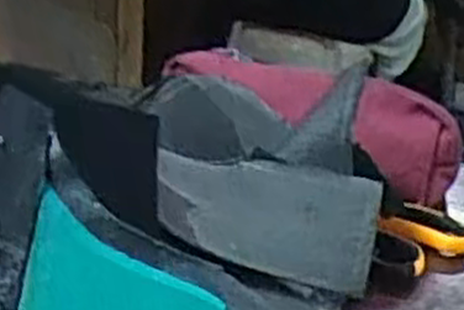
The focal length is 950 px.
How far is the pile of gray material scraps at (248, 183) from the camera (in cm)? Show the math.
Edge pixels: (156, 183), (381, 185)
Physical span: about 13.9 cm
Apparent span = sqrt((381 - 156)^2 + (185 - 183)^2) = 225 px
Depth = focal length * physical span / apparent span = 950 * 13.9 / 225 = 58.7 cm
